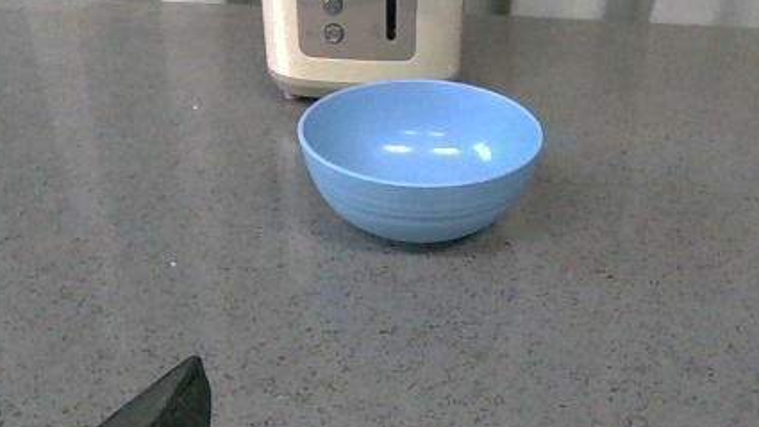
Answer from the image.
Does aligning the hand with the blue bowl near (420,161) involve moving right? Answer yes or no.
no
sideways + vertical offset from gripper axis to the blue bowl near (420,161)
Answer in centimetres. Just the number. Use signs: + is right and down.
-1.6, 11.6
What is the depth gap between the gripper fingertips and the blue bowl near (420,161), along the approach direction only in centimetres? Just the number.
33.4
